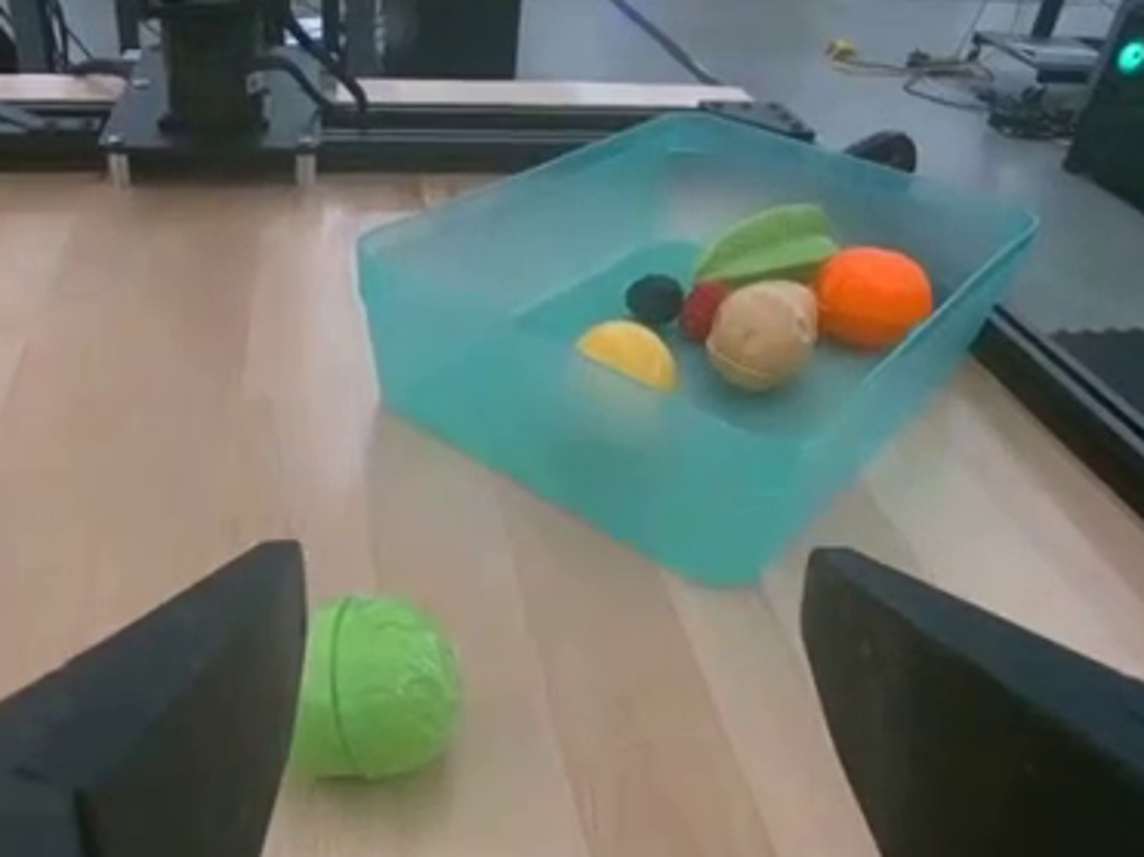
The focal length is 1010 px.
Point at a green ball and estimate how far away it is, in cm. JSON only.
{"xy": [374, 682], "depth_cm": 25.2}
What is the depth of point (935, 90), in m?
3.55
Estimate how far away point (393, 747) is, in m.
0.25
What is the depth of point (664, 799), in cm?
27.0
